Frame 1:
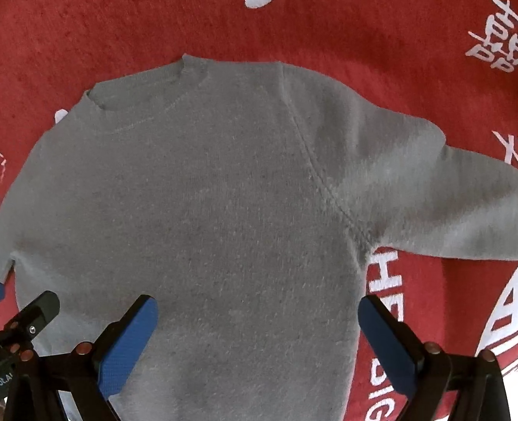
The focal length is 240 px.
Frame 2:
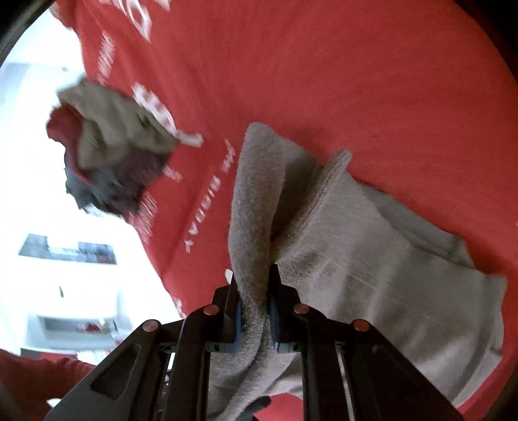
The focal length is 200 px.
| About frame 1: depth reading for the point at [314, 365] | 14.4 cm |
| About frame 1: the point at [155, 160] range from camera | 17.9 cm |
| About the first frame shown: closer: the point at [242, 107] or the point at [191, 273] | the point at [191, 273] |
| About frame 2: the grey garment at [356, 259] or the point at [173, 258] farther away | the point at [173, 258] |
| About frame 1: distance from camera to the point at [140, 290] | 15.7 cm |
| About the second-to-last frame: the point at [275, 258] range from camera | 15.8 cm |
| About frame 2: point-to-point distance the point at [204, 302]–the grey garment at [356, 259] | 34.6 cm |
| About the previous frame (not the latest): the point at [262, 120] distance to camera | 17.9 cm |
